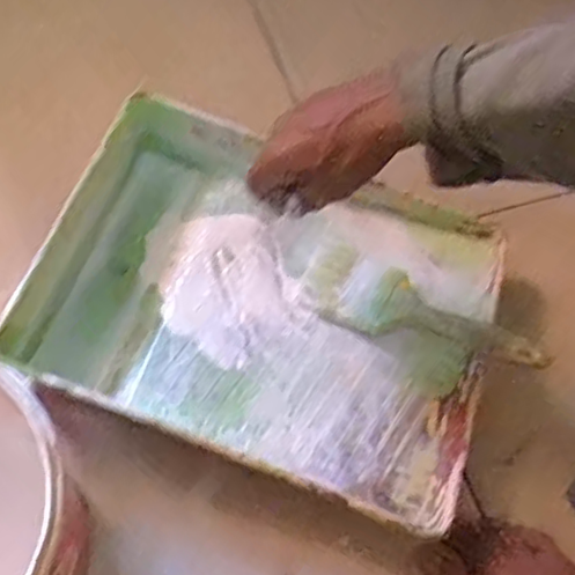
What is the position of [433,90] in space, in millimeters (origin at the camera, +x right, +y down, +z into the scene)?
(79, -107, 406)

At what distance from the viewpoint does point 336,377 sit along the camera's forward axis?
1.998 feet

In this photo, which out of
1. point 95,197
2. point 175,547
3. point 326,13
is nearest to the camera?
point 175,547

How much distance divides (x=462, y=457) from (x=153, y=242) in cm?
32.4

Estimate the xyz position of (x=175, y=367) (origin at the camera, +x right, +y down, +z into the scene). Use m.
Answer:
(-0.091, 0.064, 0.607)

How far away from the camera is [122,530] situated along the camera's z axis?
56.6 centimetres

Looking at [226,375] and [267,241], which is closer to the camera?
[226,375]

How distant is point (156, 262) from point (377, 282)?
198 millimetres

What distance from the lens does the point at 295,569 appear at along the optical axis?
57.0 centimetres

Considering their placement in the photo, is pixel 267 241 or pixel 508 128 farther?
pixel 267 241

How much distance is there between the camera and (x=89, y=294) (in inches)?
25.06

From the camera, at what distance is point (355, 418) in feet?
1.952

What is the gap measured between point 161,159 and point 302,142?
0.262 meters

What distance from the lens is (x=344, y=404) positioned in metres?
0.601

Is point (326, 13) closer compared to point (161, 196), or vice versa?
point (161, 196)

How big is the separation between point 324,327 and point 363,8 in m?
0.360

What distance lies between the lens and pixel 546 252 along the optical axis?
63.3 cm

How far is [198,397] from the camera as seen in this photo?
1.951ft

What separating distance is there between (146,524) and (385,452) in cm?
18.8

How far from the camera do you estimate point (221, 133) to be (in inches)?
25.98

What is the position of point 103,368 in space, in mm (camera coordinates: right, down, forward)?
(-153, 67, 620)

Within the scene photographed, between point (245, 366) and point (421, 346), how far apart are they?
142 mm

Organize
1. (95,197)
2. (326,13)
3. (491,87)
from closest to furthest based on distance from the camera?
(491,87) → (95,197) → (326,13)
